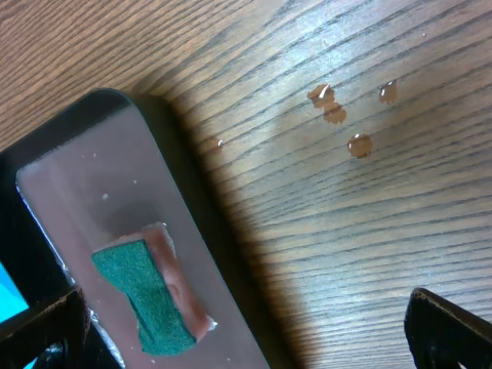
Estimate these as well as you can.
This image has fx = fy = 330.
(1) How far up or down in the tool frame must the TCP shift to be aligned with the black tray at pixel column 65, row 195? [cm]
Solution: It's 5 centimeters down in the gripper's frame.
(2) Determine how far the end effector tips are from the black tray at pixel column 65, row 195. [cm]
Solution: It's 23 centimeters.
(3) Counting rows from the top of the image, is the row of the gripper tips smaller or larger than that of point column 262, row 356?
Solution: The row number is smaller for the gripper tips.
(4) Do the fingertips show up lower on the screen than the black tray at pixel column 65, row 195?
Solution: Yes.
